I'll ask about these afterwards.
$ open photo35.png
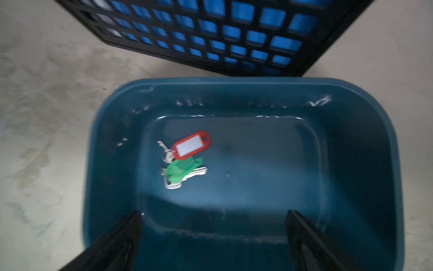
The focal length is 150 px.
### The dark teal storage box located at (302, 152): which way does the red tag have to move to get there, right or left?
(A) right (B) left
A

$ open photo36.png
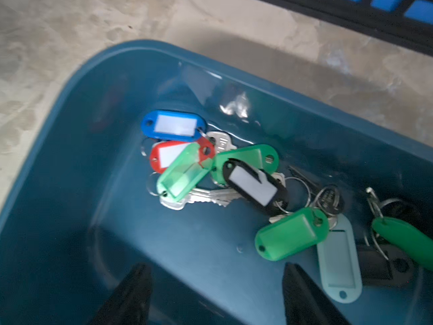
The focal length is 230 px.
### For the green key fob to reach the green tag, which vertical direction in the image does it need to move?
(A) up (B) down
B

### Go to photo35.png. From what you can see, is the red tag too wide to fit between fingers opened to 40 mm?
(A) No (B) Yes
A

